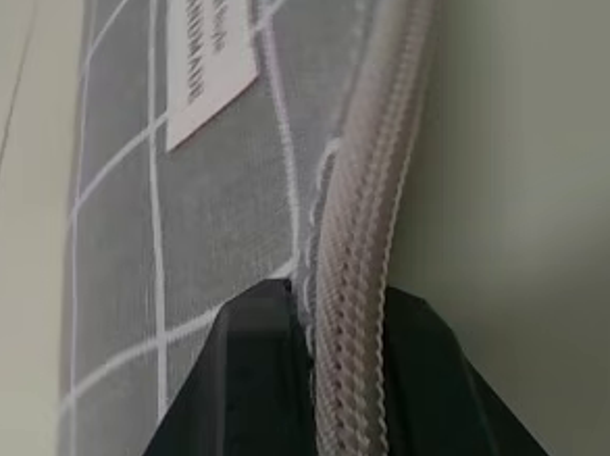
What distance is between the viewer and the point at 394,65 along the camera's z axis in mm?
109

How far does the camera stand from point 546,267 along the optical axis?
111 millimetres

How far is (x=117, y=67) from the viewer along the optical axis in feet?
0.60

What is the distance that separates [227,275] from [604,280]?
0.172ft

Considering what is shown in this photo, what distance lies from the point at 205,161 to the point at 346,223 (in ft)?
0.22

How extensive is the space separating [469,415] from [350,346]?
1.1 centimetres

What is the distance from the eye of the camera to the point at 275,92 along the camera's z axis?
129mm

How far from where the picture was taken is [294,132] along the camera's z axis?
0.399ft

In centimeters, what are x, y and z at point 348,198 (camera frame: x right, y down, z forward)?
(0.4, -0.3, 8.2)

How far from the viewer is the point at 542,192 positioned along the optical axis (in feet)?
0.38

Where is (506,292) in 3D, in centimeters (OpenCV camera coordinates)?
(2.7, 0.9, 11.4)

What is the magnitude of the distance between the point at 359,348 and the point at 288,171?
0.05 meters

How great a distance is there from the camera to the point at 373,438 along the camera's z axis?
0.223 feet

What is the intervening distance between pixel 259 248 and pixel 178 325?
0.90 inches

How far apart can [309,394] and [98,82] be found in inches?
5.46

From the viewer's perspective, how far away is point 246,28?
0.464 feet

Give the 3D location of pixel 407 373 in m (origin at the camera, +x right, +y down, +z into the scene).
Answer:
(0.009, 0.013, 0.073)

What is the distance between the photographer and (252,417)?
0.07m
